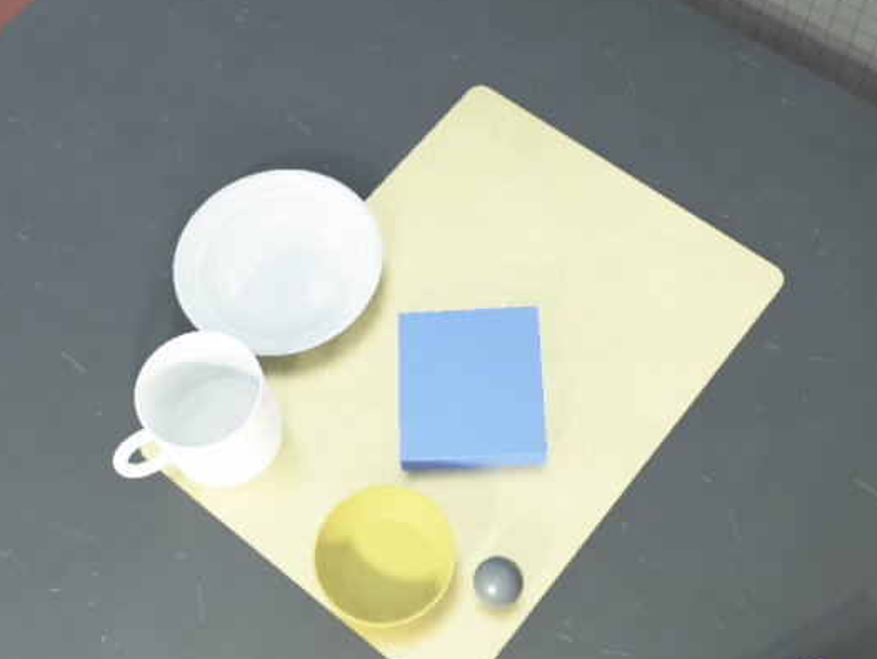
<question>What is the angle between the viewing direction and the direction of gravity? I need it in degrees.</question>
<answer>26</answer>
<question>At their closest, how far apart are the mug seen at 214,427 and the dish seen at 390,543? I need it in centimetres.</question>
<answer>7.9</answer>
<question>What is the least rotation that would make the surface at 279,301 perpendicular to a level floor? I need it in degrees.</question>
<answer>90</answer>
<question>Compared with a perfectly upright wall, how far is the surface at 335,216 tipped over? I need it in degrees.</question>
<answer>59</answer>
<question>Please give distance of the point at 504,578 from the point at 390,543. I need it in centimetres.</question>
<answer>10.4</answer>
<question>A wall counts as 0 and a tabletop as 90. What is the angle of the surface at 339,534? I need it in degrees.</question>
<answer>31</answer>
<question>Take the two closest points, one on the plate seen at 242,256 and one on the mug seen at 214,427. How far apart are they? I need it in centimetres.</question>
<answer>1.4</answer>
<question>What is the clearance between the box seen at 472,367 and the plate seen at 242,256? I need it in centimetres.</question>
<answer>2.7</answer>
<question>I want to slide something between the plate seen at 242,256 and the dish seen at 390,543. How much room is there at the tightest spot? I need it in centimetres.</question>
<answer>13.9</answer>
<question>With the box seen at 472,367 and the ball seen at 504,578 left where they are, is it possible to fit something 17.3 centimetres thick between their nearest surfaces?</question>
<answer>no</answer>
